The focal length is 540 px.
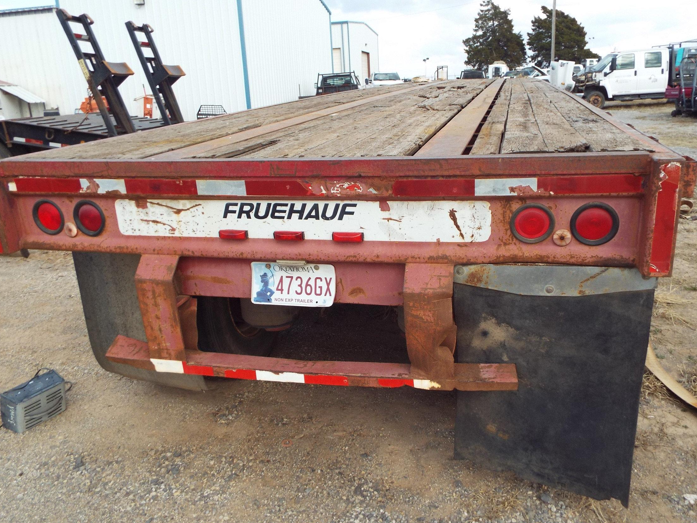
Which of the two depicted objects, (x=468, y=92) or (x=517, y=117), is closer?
(x=517, y=117)

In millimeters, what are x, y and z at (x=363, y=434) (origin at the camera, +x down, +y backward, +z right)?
(852, -2664, 77)

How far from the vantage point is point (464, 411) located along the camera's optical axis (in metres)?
2.16

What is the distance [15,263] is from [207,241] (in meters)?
4.82

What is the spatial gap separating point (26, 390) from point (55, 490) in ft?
2.44

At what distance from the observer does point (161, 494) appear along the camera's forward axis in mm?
2324

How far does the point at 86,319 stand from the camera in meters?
2.76

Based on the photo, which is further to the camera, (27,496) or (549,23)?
(549,23)

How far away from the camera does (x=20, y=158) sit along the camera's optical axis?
229 cm

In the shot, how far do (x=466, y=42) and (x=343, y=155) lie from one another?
54.1m

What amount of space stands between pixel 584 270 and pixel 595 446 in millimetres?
700

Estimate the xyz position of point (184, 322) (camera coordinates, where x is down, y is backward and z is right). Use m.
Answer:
(0.25, -2.23, -0.67)

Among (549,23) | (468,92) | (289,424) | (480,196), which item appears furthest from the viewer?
(549,23)

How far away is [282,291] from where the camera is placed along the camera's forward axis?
6.96ft

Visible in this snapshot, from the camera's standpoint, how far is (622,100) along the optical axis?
21.9 m

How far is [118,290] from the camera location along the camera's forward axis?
2590 millimetres

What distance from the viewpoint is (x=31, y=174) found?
221 centimetres

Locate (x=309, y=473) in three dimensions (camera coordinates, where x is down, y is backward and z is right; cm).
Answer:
(94, -241, -17)

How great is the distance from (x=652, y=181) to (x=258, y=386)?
2.34 meters

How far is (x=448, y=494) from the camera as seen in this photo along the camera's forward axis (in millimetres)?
2246

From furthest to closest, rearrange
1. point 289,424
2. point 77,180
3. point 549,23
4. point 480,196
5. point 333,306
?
point 549,23 → point 333,306 → point 289,424 → point 77,180 → point 480,196

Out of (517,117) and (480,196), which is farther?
(517,117)

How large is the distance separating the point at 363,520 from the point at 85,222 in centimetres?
164
